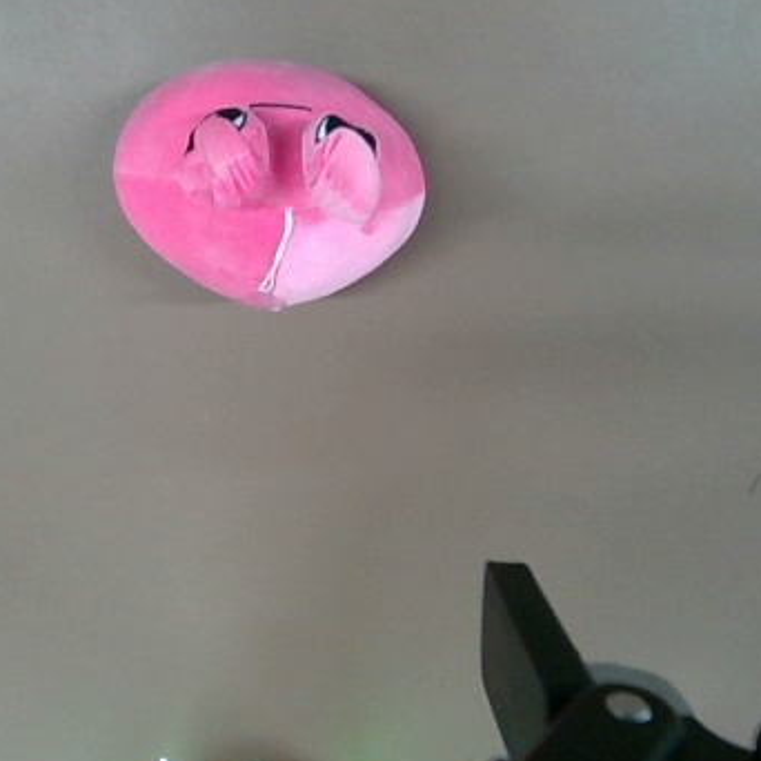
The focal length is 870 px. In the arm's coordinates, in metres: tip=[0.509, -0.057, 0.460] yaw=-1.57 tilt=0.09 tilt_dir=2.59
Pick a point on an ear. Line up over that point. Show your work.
Ear: pixel (343, 183)
Where the gripper would land: (292, 295)
Error right in the image: about 0.029 m
Error up in the image: about 0.069 m
Image right, in the arm's axes = (cos(yaw), sin(yaw)) = (cos(-1.57), sin(-1.57)) = (0.001, -1.000)
Image up, in the arm's axes = (-sin(yaw), cos(yaw)) = (1.000, 0.001)
Move = error right * image right + error up * image up = 0.029 * (0.001, -1.000) + 0.069 * (1.000, 0.001) = (0.069, -0.029) m
New position = tip + move = (0.509, -0.057) + (0.069, -0.029) = (0.578, -0.086) m
Length of the move = sqrt(0.069^2 + (-0.029)^2) = 0.075 m
Lined up before the move (within 0.02 m)? 0.075 >= 0.02, so no
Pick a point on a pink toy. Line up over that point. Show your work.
Pink toy: pixel (268, 179)
Where the gripper would land: (292, 295)
Error right in the image: about -0.010 m
Error up in the image: about 0.071 m
Image right, in the arm's axes = (cos(yaw), sin(yaw)) = (cos(-1.57), sin(-1.57)) = (0.001, -1.000)
Image up, in the arm's axes = (-sin(yaw), cos(yaw)) = (1.000, 0.001)
Move = error right * image right + error up * image up = -0.010 * (0.001, -1.000) + 0.071 * (1.000, 0.001) = (0.071, 0.010) m
New position = tip + move = (0.509, -0.057) + (0.071, 0.010) = (0.580, -0.047) m
Length of the move = sqrt(0.071^2 + 0.010^2) = 0.072 m
Lined up before the move (within 0.02 m)? 0.072 >= 0.02, so no
